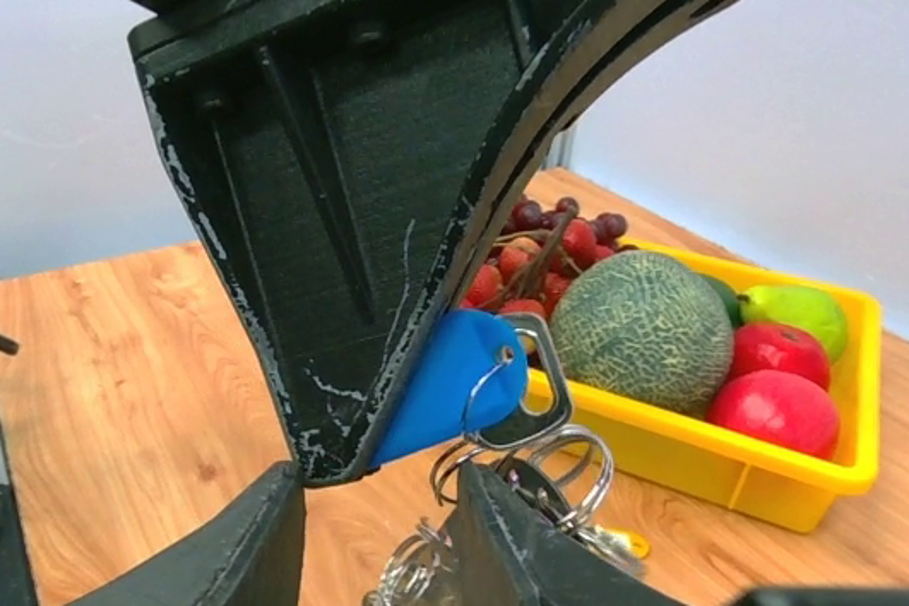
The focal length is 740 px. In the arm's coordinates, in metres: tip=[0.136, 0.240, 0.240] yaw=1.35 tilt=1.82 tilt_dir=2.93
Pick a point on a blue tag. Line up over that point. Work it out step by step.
Blue tag: pixel (473, 338)
Going straight down, the gripper lands at: (353, 482)
Offset right in the picture ≈ 0.022 m
Offset up in the picture ≈ 0.004 m
Picture right, in the arm's axes = (cos(yaw), sin(yaw)) = (cos(1.35), sin(1.35)) = (0.219, 0.976)
Picture up, in the arm's axes = (-sin(yaw), cos(yaw)) = (-0.976, 0.219)
Move = offset right * picture right + offset up * picture up = 0.022 * (0.219, 0.976) + 0.004 * (-0.976, 0.219) = (0.001, 0.022) m
Goal = tip + move = (0.136, 0.240) + (0.001, 0.022) = (0.137, 0.262) m
Length of the move = sqrt(0.001^2 + 0.022^2) = 0.022 m
Lined up before the move (within 0.02 m)? 0.022 >= 0.02, so no
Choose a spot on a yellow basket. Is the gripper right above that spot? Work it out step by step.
Yellow basket: pixel (766, 481)
Going straight down, the gripper lands at: (353, 482)
Offset right in the picture ≈ 0.238 m
Offset up in the picture ≈ 0.214 m
Picture right, in the arm's axes = (cos(yaw), sin(yaw)) = (cos(1.35), sin(1.35)) = (0.219, 0.976)
Picture up, in the arm's axes = (-sin(yaw), cos(yaw)) = (-0.976, 0.219)
Move = offset right * picture right + offset up * picture up = 0.238 * (0.219, 0.976) + 0.214 * (-0.976, 0.219) = (-0.157, 0.279) m
Goal = tip + move = (0.136, 0.240) + (-0.157, 0.279) = (-0.021, 0.519) m
Length of the move = sqrt((-0.157)^2 + 0.279^2) = 0.320 m
Lined up (within 0.02 m)? 0.320 >= 0.02, so no
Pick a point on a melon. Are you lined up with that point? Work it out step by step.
Melon: pixel (639, 319)
Going straight down, the gripper lands at: (353, 482)
Offset right in the picture ≈ 0.165 m
Offset up in the picture ≈ 0.284 m
Picture right, in the arm's axes = (cos(yaw), sin(yaw)) = (cos(1.35), sin(1.35)) = (0.219, 0.976)
Picture up, in the arm's axes = (-sin(yaw), cos(yaw)) = (-0.976, 0.219)
Move = offset right * picture right + offset up * picture up = 0.165 * (0.219, 0.976) + 0.284 * (-0.976, 0.219) = (-0.241, 0.223) m
Goal = tip + move = (0.136, 0.240) + (-0.241, 0.223) = (-0.105, 0.463) m
Length of the move = sqrt((-0.241)^2 + 0.223^2) = 0.328 m
Lined up (within 0.02 m)? 0.328 >= 0.02, so no
